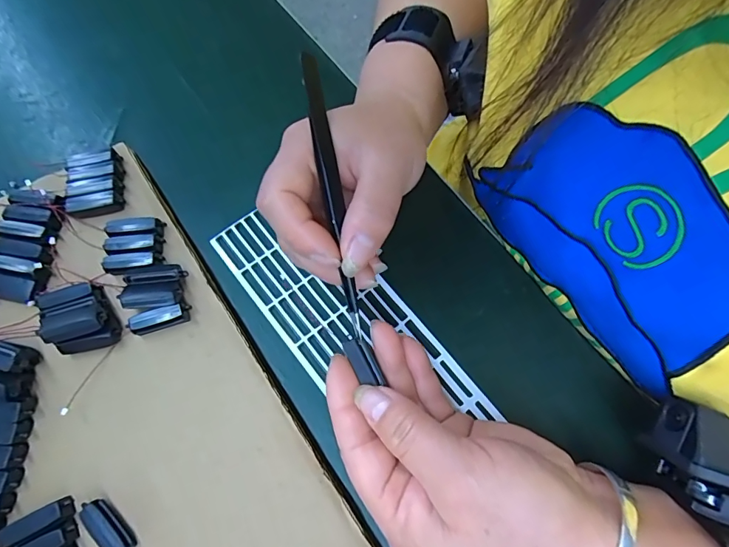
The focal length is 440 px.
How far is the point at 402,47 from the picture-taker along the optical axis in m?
0.262

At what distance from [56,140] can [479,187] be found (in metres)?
0.276

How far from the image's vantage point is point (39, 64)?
31.3cm

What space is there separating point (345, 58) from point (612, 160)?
1.313 m

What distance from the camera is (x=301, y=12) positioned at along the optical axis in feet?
4.496

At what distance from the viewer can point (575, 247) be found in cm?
21.8

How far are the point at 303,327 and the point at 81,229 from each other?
5.44 inches

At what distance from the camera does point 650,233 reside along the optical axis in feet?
0.636

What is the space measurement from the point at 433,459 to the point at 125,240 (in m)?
0.192

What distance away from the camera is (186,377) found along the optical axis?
22.2 cm

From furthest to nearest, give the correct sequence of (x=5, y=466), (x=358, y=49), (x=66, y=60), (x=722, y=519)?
(x=358, y=49)
(x=66, y=60)
(x=5, y=466)
(x=722, y=519)

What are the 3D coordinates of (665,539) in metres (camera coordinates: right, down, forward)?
(0.115, 0.101, 0.167)

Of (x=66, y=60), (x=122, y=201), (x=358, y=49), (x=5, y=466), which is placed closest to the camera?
(x=5, y=466)

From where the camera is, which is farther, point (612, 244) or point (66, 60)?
point (66, 60)

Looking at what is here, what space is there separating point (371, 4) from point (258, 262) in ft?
4.496

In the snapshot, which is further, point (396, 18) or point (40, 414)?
point (396, 18)

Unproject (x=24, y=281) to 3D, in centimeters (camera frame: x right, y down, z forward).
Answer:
(-17.8, 0.4, 22.9)

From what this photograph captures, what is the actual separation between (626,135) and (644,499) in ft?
0.511

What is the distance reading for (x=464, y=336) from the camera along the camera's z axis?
264mm

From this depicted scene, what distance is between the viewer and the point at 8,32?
322 mm

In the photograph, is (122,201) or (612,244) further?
(122,201)

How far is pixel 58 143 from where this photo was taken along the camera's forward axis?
290 millimetres

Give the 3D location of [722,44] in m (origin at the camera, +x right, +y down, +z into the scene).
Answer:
(0.132, -0.084, 0.162)
